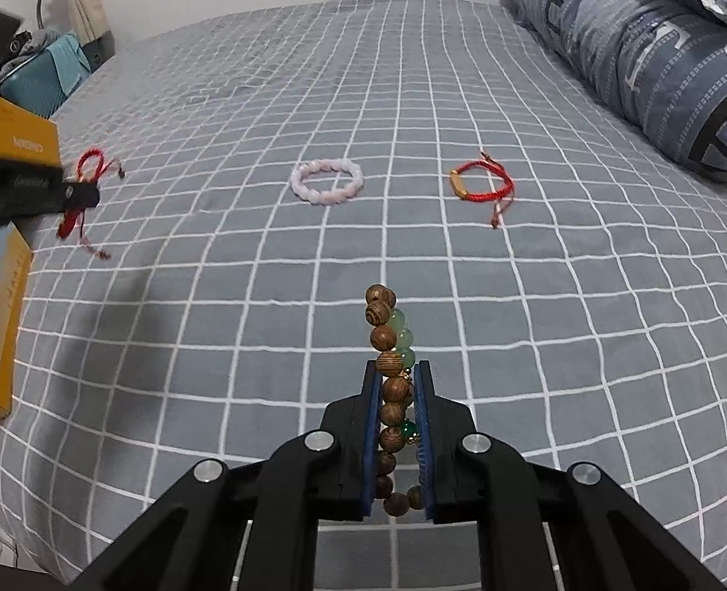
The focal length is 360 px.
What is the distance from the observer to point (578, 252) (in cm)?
25.6

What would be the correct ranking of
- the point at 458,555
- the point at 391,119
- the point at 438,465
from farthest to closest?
the point at 391,119 > the point at 458,555 > the point at 438,465

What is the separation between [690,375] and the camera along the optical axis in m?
0.18

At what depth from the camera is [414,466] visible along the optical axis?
0.17 meters

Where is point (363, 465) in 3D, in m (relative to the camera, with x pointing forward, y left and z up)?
(0.071, 0.001, -0.036)

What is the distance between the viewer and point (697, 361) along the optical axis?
0.18 m

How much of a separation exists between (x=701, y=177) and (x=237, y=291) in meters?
0.61

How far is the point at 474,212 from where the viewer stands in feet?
0.96

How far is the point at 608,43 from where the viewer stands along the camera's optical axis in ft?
1.25

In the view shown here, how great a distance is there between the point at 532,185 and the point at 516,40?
653mm

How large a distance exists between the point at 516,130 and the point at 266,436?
43.6cm

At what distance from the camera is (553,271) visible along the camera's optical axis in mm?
250

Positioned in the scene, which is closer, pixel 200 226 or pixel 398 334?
pixel 398 334

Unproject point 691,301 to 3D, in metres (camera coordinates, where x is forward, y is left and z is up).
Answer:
(0.211, -0.279, -0.007)

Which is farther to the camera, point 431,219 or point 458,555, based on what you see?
point 431,219

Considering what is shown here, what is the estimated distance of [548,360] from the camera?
0.688 ft

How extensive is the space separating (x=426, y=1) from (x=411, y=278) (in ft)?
3.30
